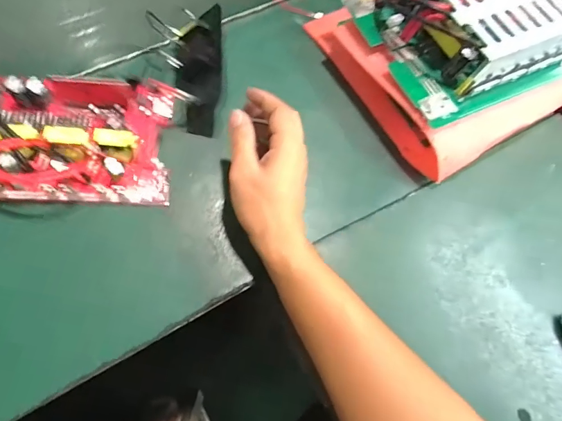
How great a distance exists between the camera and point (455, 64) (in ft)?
1.23

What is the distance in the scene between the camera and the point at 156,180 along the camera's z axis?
36.6 cm

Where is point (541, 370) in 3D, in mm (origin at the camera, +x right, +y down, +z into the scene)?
(211, 128, 372)

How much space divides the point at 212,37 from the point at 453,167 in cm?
28.2

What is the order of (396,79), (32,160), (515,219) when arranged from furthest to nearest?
(515,219) → (396,79) → (32,160)

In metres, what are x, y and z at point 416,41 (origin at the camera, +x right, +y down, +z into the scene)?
(0.133, -0.173, 0.398)

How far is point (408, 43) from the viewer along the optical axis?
0.40 metres

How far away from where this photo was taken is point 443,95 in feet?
1.25

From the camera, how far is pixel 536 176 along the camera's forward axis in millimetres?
439

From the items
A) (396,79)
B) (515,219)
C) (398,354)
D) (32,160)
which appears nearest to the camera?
(398,354)

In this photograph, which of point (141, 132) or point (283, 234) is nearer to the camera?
point (283, 234)

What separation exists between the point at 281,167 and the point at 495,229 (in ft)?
0.75

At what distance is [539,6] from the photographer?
36.1cm

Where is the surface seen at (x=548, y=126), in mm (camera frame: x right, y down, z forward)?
(288, -96, 461)

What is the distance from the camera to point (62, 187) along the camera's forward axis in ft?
1.08

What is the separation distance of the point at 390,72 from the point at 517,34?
103 mm

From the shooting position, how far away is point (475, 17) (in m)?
0.35

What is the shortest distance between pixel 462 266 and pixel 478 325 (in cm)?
5.0

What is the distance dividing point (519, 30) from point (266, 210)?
0.27 metres

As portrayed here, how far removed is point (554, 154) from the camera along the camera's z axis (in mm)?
454

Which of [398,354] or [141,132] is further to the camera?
[141,132]

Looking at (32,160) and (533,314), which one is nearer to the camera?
(32,160)

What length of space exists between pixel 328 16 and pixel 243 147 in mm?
245
